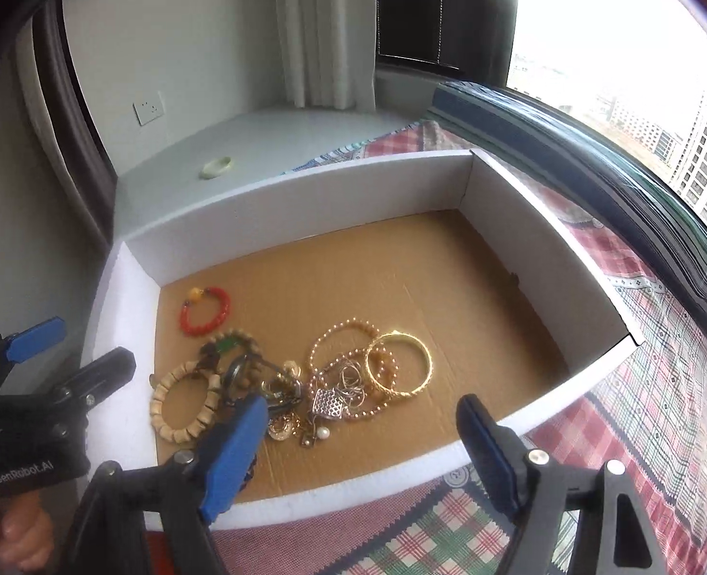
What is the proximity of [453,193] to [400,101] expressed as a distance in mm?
482

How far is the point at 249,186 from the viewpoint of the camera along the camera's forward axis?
0.303 metres

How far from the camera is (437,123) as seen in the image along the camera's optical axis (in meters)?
0.547

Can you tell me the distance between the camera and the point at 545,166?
17.89 inches

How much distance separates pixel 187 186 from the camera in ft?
1.743

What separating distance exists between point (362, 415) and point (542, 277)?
239 millimetres

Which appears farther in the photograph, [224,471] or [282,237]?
[282,237]

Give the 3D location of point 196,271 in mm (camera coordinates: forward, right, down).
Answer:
(355, -210, -25)

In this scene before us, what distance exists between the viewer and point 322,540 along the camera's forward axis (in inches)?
6.80

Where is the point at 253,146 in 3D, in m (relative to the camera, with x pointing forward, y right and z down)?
(0.612, -0.236, -0.336)

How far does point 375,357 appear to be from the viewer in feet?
0.892

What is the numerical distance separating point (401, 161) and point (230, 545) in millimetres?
437

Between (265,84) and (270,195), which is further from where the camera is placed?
(265,84)

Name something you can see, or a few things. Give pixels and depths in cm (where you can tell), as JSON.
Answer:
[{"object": "box", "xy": [294, 208], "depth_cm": 33.8}, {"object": "silver pendant", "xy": [329, 401], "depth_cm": 24.6}, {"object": "plaid cloth", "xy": [653, 415]}, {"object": "gold bangle", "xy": [399, 362]}]

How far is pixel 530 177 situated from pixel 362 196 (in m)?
0.361

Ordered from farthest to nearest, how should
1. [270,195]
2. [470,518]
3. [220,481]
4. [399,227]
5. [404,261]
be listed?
[399,227] → [404,261] → [270,195] → [470,518] → [220,481]

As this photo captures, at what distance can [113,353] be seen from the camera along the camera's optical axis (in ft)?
0.349

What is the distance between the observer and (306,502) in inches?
4.76
